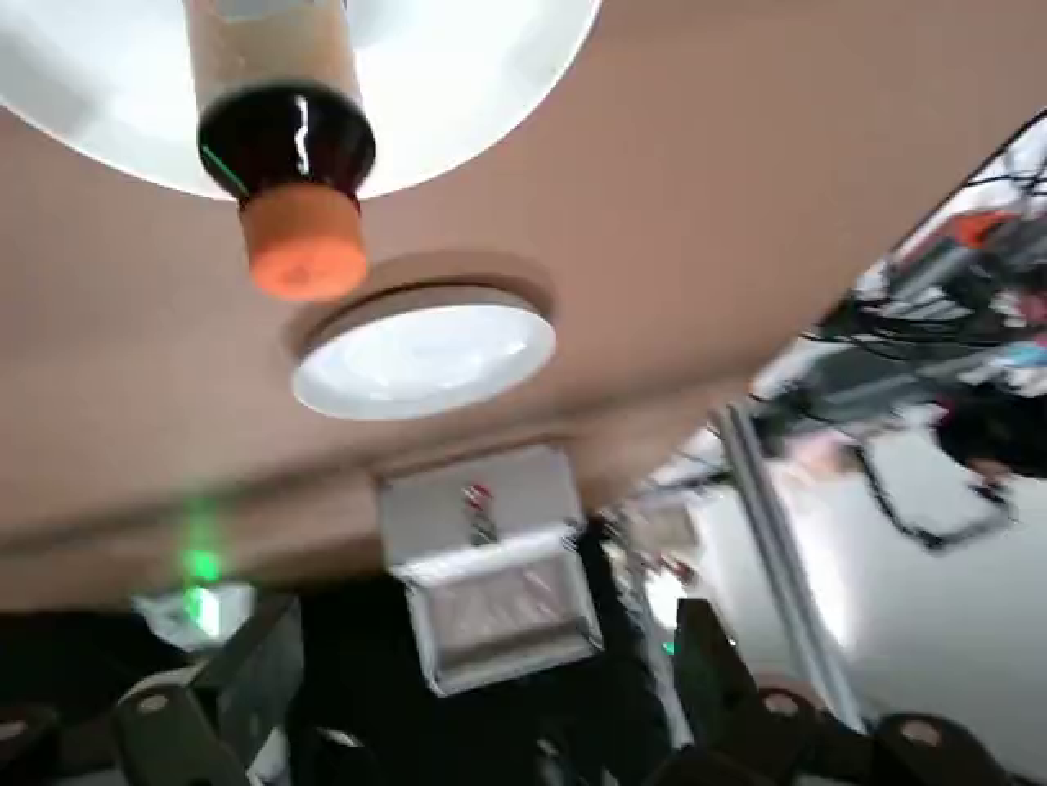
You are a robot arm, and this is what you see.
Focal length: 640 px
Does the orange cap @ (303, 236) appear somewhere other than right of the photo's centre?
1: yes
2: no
1
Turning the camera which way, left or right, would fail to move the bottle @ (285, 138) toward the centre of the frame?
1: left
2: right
2
